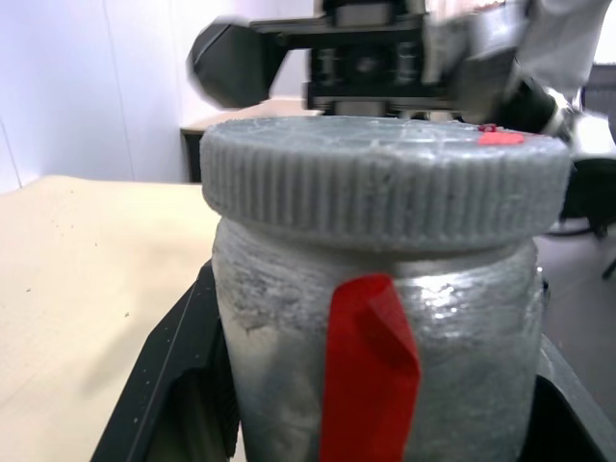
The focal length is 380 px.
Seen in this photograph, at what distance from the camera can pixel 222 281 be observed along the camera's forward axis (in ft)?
0.199

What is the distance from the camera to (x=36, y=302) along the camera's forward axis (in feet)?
1.210

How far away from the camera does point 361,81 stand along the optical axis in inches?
6.19

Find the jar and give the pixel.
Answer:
[461,336]

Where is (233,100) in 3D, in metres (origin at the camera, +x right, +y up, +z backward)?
(-0.028, 0.049, -0.142)

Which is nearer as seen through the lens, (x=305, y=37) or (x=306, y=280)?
(x=306, y=280)

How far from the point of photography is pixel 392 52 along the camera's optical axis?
150 mm

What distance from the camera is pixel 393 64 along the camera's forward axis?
0.153 meters

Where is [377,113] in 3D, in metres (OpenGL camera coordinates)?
(0.030, 0.051, -0.162)

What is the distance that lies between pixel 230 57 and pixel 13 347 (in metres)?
0.324

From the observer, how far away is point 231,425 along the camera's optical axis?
0.066m

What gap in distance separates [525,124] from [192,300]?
29.5 centimetres

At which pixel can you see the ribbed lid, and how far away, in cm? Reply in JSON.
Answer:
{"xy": [385, 173], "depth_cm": 5.4}

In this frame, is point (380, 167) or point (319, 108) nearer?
point (380, 167)

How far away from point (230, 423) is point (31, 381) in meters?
0.301

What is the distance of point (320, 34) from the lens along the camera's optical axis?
0.142 meters

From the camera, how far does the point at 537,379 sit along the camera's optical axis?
63 millimetres

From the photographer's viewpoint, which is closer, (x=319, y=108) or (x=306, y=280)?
(x=306, y=280)
